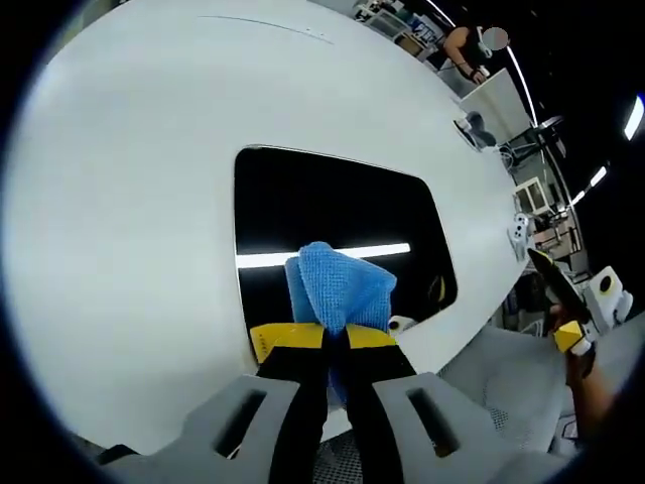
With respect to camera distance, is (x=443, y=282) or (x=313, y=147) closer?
(x=313, y=147)

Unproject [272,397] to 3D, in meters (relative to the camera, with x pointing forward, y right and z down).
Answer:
(0.054, -0.019, 0.053)

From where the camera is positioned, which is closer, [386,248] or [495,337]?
[386,248]

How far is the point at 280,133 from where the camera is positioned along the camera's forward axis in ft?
0.565

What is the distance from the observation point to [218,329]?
0.352ft

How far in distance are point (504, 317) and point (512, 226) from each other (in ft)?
7.638

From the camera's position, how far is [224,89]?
0.158 meters

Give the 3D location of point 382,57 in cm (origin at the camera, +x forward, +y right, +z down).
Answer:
(45.1, 15.1, -53.1)

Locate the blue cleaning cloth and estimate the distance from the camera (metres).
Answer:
[341, 288], 0.119 metres

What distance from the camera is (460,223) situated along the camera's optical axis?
29.0cm

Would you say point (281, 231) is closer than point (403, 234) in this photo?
Yes

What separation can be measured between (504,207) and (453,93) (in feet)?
3.070

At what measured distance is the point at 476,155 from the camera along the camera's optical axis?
54.1 cm

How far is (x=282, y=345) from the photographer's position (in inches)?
3.61

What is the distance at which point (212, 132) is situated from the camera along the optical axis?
140 mm

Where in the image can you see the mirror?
[332, 216]

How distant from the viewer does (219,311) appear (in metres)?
0.111

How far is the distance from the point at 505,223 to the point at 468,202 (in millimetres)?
327
